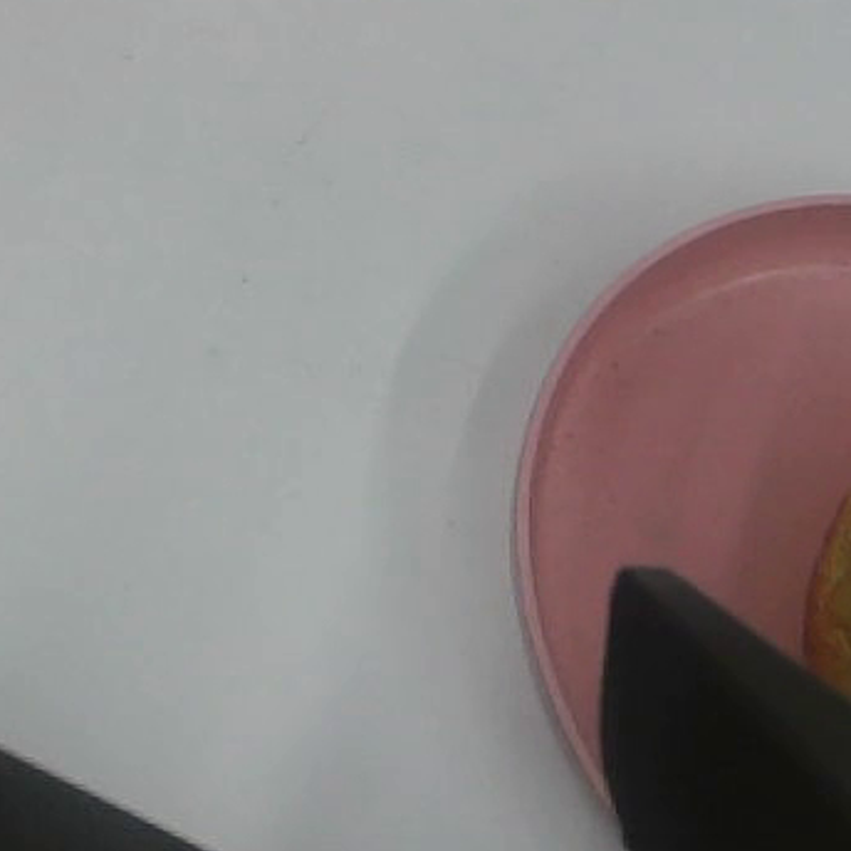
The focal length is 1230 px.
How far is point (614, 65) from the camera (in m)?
0.390
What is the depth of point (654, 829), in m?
0.110
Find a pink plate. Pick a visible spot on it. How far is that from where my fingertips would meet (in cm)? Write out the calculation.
Where the fingertips would meet: at (264, 651), depth ≈ 12.0 cm
Pink plate: at (802, 335), depth ≈ 35.3 cm
Forward = object depth − fingertip depth = 35.3 − 12.0 = 23.3 cm
Right of the fingertips ≈ 15.3 cm
Down from the fingertips ≈ -3.0 cm
Distance = √(forward² + right² + down²) = √(23.3² + 15.3² + (-3.0)²) = 28.0 cm
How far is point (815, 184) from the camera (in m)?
0.381
